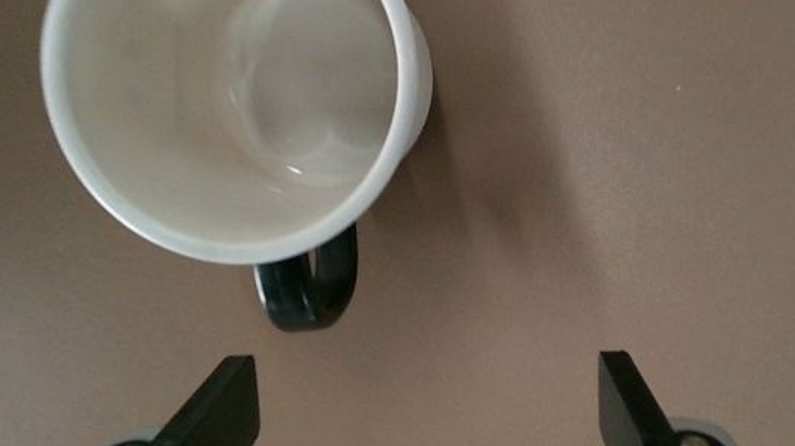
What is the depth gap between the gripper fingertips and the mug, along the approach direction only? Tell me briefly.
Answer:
75 millimetres or so.
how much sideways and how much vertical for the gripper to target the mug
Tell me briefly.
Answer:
I'd say 81 millimetres left and 85 millimetres up.
